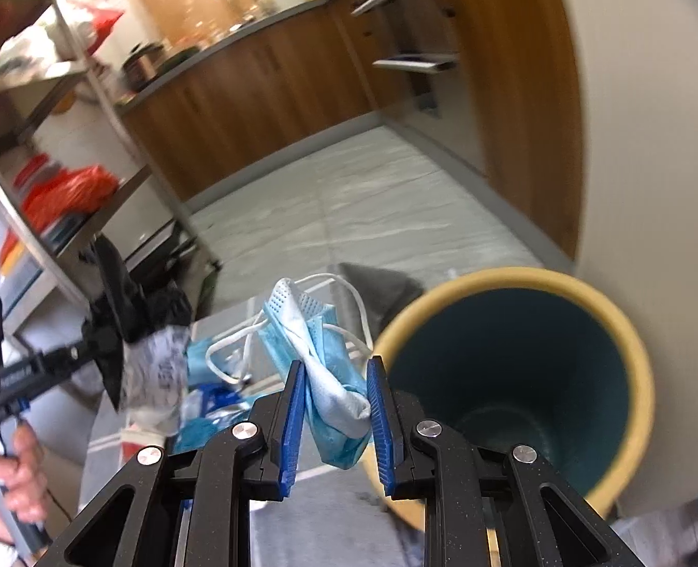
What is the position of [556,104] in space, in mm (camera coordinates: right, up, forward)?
(292, 252, 325)

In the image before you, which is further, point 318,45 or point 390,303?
point 318,45

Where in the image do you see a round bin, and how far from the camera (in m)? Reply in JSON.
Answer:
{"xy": [519, 379], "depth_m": 0.369}

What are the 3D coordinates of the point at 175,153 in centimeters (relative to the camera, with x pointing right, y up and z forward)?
(-93.4, 71.8, 144.7)

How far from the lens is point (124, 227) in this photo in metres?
1.064

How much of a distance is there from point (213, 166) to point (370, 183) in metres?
0.960

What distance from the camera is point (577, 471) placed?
9.41 inches

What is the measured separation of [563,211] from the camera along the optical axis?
43.5 cm

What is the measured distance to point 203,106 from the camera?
1.327 meters

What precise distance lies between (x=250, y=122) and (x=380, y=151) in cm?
70.1

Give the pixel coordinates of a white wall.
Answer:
[649,105]

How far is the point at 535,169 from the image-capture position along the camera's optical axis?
464 millimetres

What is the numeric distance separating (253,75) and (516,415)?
5.494ft

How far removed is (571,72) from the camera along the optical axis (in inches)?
10.20

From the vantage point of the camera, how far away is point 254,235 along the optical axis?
117.6cm

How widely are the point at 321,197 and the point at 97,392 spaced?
103.4 centimetres

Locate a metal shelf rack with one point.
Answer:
(27, 120)

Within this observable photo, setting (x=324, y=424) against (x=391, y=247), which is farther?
(x=391, y=247)

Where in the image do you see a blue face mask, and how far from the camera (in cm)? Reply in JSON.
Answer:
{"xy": [317, 343], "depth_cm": 13.1}

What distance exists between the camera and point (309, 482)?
0.824ft
